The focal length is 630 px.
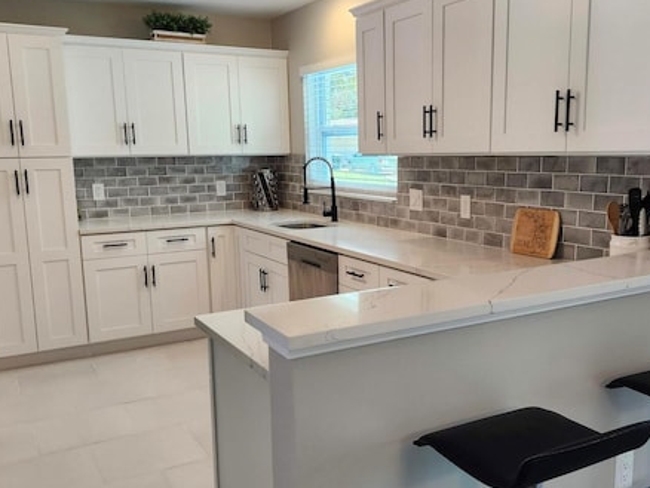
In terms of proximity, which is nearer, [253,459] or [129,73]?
[253,459]

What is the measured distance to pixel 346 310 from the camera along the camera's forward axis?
1.43m

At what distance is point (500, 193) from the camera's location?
3.05 metres

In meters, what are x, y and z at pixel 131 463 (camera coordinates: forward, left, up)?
(2.89, 0.87, -0.99)

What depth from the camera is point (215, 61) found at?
4781 mm

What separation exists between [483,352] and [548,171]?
4.82ft

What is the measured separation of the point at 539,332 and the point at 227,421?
36.3 inches

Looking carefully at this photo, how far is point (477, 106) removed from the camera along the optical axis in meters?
2.69

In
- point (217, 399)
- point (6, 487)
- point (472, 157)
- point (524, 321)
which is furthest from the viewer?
point (472, 157)

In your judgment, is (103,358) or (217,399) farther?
(103,358)

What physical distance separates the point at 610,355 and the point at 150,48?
3.84 metres

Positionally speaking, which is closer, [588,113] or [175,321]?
[588,113]

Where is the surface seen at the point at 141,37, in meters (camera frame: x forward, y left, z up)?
(4.84, 1.36, 1.54)

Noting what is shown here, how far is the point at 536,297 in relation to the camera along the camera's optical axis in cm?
154

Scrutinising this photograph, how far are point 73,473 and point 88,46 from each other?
9.26 feet

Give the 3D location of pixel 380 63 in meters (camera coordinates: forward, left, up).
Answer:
(3.28, -0.29, 0.94)

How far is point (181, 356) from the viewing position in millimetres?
4356

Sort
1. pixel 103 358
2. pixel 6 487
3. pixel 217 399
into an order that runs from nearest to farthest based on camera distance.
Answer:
pixel 217 399 < pixel 6 487 < pixel 103 358

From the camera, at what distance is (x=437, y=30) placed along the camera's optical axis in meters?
2.87

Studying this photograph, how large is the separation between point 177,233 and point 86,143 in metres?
0.85

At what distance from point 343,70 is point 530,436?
11.3 ft

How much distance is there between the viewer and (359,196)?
14.1ft

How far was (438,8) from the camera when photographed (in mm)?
2850
